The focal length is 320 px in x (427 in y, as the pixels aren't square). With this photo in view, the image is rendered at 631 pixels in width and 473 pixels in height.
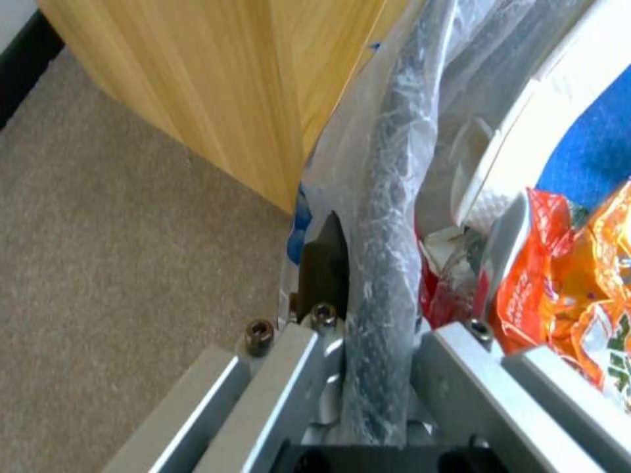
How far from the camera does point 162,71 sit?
0.342 m

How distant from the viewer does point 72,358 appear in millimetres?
401

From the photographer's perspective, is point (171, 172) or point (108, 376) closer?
point (108, 376)

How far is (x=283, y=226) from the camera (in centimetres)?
43.9

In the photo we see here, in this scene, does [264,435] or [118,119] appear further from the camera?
[118,119]

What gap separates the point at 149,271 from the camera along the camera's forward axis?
16.89 inches

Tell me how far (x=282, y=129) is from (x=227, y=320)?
207mm

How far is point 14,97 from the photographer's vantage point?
0.502 m

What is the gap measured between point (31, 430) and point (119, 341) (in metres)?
0.120

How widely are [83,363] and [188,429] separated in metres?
0.432

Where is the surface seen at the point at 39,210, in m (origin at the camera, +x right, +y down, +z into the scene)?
(-0.400, -0.032, 0.460)

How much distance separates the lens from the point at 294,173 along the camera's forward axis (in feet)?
1.148

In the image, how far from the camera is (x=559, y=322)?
118 mm

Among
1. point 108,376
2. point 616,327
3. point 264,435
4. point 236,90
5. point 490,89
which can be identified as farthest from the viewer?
point 108,376

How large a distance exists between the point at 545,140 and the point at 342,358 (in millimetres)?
110

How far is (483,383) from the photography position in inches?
2.82

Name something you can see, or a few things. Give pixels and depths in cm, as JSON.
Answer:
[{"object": "orange wrapper", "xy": [578, 282], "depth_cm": 11.8}]

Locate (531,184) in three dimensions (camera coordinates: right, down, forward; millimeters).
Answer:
(92, -18, 136)
